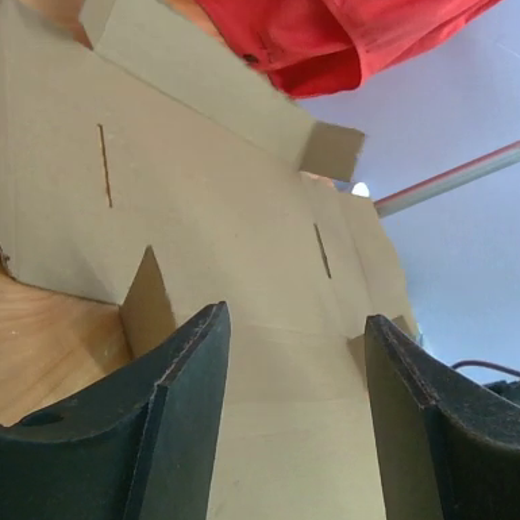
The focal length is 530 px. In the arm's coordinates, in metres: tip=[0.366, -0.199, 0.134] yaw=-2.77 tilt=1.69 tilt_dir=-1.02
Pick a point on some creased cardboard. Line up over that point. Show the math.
Creased cardboard: pixel (104, 169)
Where the gripper would land: (10, 443)
Offset right in the picture: about -0.025 m (as if seen from straight overhead; perspective puts the point's pixel right of the landing spot)
Offset up in the picture: about 0.168 m
Picture right, in the arm's axes = (cos(yaw), sin(yaw)) = (cos(-2.77), sin(-2.77)) = (-0.932, -0.363)
Picture up, in the arm's axes = (-sin(yaw), cos(yaw)) = (0.363, -0.932)
Move = offset right * picture right + offset up * picture up = -0.025 * (-0.932, -0.363) + 0.168 * (0.363, -0.932) = (0.084, -0.148) m
Goal = tip + move = (0.366, -0.199) + (0.084, -0.148) = (0.450, -0.347) m
Length of the move = sqrt(0.084^2 + (-0.148)^2) = 0.170 m
Lined up to begin with (within 0.02 m)? 0.170 >= 0.02, so no
